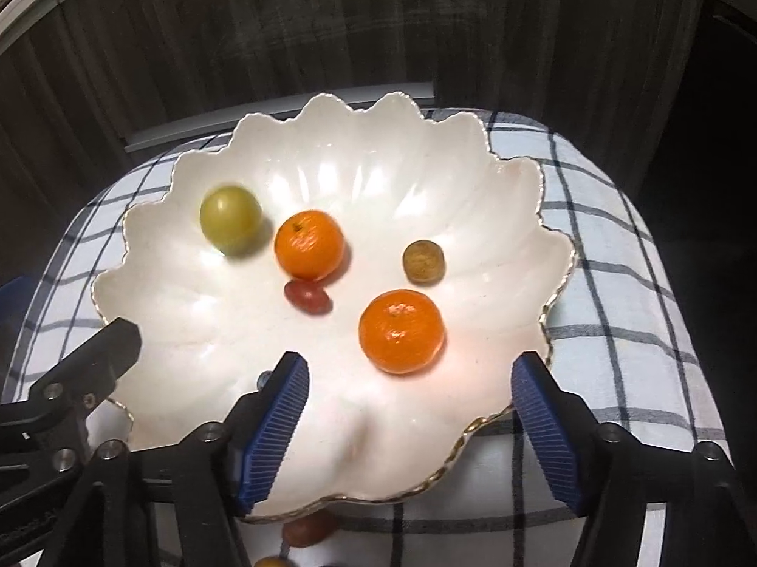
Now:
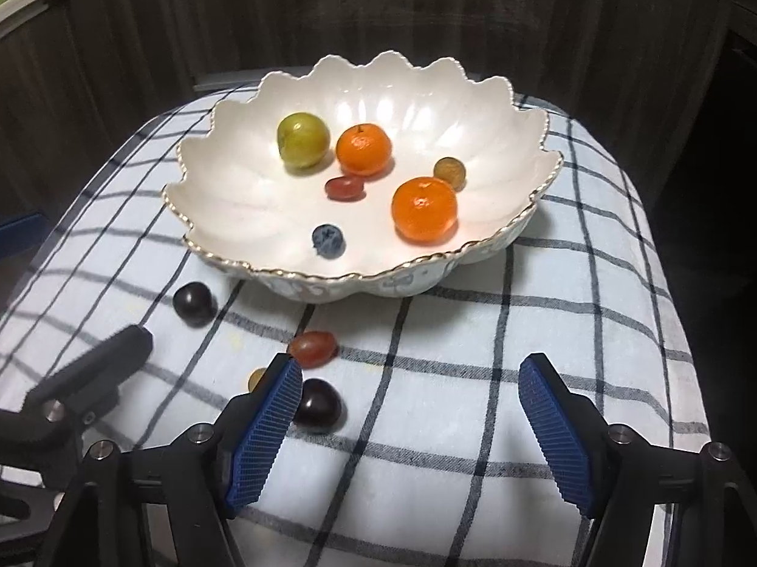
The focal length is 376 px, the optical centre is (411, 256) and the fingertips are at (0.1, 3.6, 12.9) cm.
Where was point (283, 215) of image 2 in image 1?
[234, 347]
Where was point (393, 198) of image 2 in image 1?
[361, 323]
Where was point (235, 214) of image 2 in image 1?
[178, 360]
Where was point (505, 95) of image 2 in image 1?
[477, 140]
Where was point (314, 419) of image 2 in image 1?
out of view
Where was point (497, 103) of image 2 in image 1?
[467, 153]
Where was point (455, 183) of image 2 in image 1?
[433, 278]
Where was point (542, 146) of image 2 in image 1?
[542, 220]
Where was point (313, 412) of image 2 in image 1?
out of view
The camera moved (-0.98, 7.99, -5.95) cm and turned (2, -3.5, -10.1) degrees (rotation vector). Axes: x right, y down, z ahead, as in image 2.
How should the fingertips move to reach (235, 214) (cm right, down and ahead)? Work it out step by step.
Same point in image 1: (178, 360)
Lens distortion: too large to triangulate
Depth ≈ 26.8 cm
Right of the camera ≈ -13.7 cm
Down from the camera ≈ -3.2 cm
Offset = (right, down, depth) - fingertips = (-13.7, -3.2, 26.8) - (0.1, 3.6, 12.9) = (-13.8, -6.8, 13.9) cm
Between the fingers? no
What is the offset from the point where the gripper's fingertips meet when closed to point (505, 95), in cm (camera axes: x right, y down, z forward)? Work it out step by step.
Same point in image 1: (477, 140)
Lens distortion: too large to triangulate
Depth ≈ 29.8 cm
Right of the camera ≈ 8.2 cm
Down from the camera ≈ -14.0 cm
Offset = (right, down, depth) - fingertips = (8.2, -14.0, 29.8) - (0.1, 3.6, 12.9) = (8.1, -17.6, 16.9) cm
Between the fingers? no
